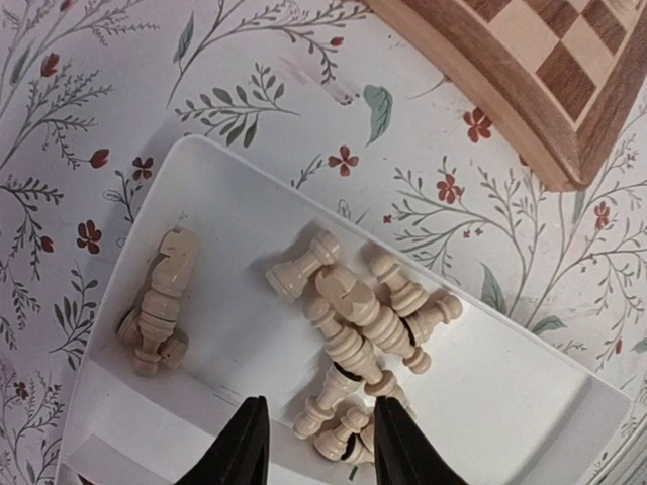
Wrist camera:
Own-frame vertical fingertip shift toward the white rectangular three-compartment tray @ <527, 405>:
down
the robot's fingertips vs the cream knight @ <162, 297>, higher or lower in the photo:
lower
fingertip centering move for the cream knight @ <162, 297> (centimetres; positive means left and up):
+6.7, +0.7
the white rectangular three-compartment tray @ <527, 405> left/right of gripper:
right
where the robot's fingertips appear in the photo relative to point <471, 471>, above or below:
above
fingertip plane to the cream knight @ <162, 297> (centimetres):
4.7
